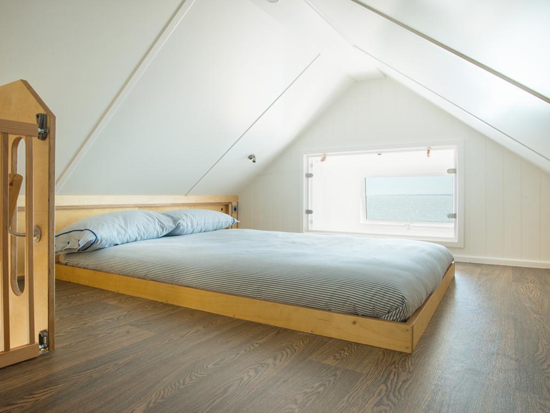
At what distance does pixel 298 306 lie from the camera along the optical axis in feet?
5.63

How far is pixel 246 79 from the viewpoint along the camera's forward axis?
10.2 ft

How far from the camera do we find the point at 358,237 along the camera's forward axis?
313 cm

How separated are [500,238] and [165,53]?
3317 mm

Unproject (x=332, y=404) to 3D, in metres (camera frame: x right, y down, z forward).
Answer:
(0.17, 0.58, 1.08)

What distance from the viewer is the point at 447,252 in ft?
9.02

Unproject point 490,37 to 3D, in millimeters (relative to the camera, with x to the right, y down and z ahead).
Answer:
(632, -496, 1110)

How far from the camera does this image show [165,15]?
215cm

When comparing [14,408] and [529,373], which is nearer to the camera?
[14,408]

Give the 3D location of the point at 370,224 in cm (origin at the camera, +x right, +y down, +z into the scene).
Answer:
(120, 23, 473)

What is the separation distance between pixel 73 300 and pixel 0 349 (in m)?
0.45

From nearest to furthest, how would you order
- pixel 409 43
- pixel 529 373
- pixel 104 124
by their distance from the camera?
pixel 529 373, pixel 409 43, pixel 104 124

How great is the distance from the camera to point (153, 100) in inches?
104

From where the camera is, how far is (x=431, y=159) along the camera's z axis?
4.27 metres

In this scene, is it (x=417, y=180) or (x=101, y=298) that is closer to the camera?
(x=101, y=298)

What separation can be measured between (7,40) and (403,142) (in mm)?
3437

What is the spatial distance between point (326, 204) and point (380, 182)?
74 centimetres

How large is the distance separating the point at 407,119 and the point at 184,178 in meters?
2.41

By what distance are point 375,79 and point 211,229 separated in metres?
2.41

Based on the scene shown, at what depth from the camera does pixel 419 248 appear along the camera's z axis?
2.47 meters

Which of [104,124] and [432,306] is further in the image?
[104,124]

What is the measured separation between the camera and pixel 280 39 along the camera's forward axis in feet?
9.61

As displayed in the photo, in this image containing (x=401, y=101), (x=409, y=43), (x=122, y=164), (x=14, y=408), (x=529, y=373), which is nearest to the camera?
(x=14, y=408)
